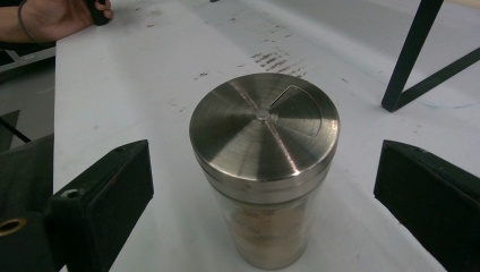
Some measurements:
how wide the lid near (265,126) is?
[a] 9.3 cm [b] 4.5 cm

b

